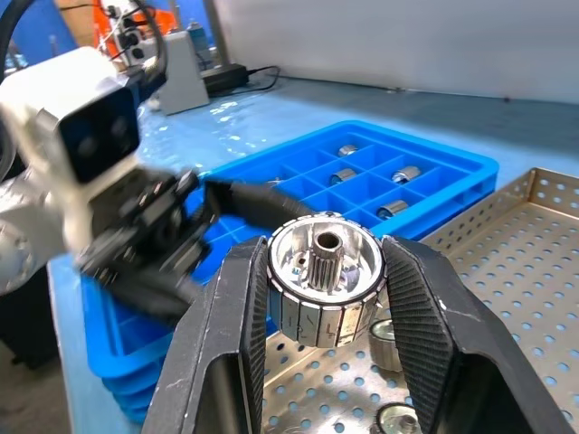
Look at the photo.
<question>Less than 50 cm between the lens and the point at (232, 73)?</question>
<answer>No.</answer>
<question>Checking: how far is the point at (128, 296) from my camera right now? No need to be exact.</question>
<answer>Roughly 15 cm.</answer>
<question>the point at (156, 188) further from lens than the point at (253, 390)</question>
<answer>Yes.</answer>
<question>how far between the point at (156, 188) and the point at (128, 296)
No need to be exact.</question>
<answer>Roughly 5 cm.</answer>
